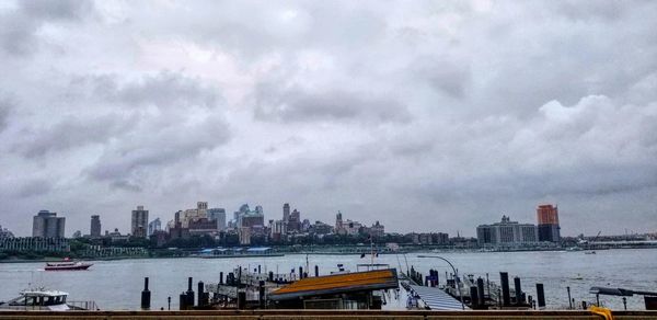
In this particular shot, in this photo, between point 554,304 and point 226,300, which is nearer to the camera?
point 226,300

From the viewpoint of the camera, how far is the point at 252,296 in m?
70.1

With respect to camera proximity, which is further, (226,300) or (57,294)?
(226,300)

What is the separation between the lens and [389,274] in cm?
3716

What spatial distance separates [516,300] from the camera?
216ft

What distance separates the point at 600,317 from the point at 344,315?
719 cm

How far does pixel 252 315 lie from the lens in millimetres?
16641

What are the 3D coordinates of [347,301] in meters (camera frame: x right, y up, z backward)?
(1.13, -8.33, -32.16)

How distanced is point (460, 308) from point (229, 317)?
23.4 m

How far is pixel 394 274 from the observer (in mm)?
38344

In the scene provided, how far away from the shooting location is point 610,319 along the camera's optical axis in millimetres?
14945

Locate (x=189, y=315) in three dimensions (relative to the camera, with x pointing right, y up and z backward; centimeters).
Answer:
(-434, -486, -1717)

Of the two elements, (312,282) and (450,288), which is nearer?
(312,282)

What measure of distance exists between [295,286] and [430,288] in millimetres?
23964

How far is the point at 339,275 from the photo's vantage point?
39031 mm

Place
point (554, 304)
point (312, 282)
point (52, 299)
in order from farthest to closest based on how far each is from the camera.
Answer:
1. point (554, 304)
2. point (52, 299)
3. point (312, 282)

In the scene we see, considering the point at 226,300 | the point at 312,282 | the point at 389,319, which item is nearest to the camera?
the point at 389,319

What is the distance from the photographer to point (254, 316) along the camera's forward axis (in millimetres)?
16578

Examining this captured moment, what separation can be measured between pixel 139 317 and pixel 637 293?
183 feet

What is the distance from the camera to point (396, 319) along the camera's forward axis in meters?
15.9

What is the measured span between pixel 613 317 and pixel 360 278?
21.0m

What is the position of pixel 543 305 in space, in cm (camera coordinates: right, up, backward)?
(2495, -1682, -6350)

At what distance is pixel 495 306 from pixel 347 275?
28419 millimetres
